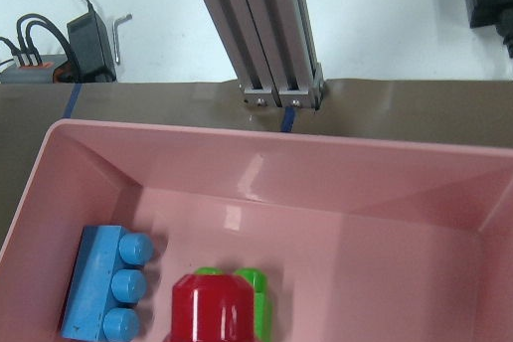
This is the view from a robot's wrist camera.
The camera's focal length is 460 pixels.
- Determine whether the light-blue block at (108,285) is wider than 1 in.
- yes
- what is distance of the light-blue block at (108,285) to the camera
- 37.2 cm
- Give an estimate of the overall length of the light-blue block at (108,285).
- 9.4 cm
